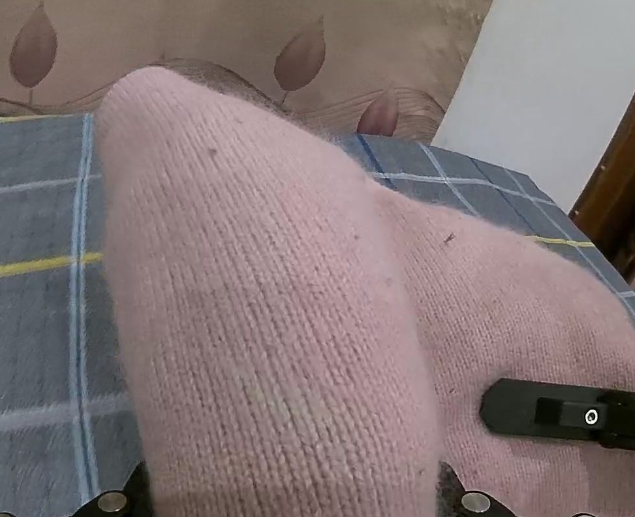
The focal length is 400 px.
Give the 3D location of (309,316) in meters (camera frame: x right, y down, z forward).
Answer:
(-0.001, 0.010, 0.068)

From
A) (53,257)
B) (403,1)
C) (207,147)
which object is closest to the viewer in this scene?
(207,147)

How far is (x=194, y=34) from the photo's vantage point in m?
0.354

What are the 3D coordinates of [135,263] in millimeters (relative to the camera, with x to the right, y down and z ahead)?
(-39, 0, 81)

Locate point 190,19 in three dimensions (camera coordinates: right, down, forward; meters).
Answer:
(-0.121, -0.246, 0.341)

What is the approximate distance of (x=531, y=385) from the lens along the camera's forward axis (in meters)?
0.119

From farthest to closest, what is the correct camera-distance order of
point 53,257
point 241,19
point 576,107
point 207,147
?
point 576,107 → point 241,19 → point 53,257 → point 207,147

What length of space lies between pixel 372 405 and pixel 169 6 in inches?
16.20

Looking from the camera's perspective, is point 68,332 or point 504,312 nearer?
point 504,312

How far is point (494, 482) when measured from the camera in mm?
115

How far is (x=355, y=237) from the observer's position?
3.24 inches

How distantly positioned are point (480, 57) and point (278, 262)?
1.836 ft

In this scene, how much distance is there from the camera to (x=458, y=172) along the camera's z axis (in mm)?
528

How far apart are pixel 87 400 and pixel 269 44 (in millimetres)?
376

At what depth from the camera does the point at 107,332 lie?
19.5cm

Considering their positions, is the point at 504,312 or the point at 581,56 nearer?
the point at 504,312

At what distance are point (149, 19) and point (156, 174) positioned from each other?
0.354 meters

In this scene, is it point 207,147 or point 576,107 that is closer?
point 207,147

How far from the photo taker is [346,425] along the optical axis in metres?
0.060

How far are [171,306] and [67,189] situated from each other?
280 mm

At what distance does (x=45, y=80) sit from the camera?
1.064ft

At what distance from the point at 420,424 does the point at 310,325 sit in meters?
0.028

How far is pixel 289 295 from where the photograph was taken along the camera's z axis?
7.0cm
